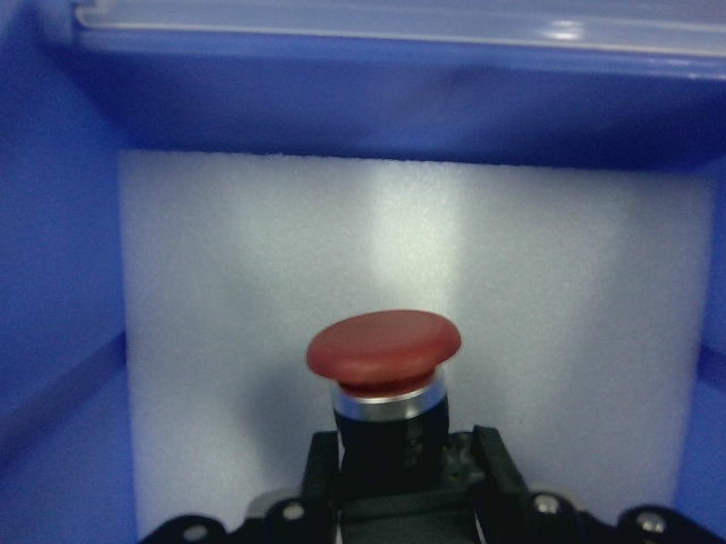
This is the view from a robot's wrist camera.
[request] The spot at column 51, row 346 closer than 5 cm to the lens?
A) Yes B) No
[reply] B)
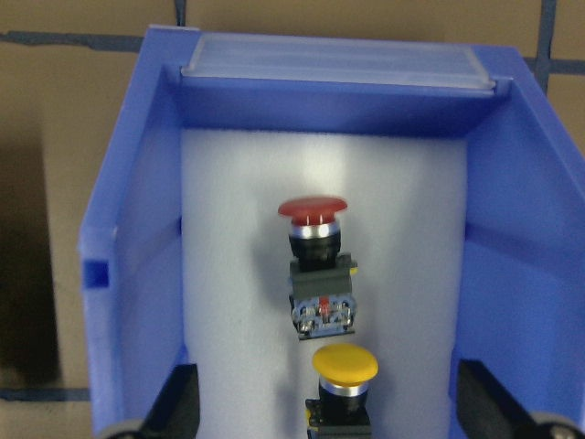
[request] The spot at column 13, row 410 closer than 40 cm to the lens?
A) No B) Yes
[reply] B)
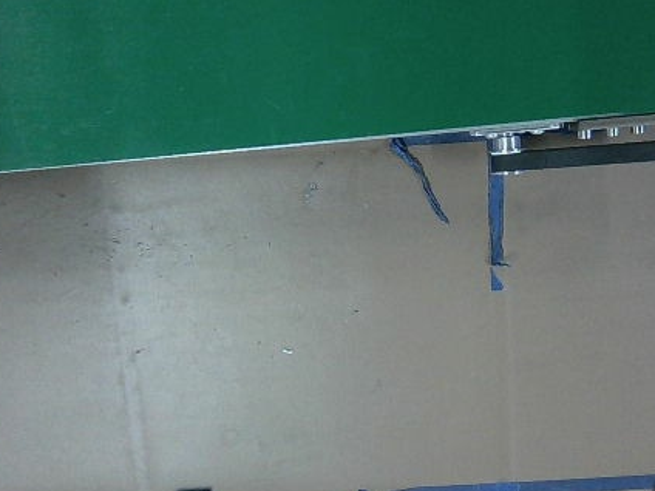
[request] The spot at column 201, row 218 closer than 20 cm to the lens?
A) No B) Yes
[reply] A)
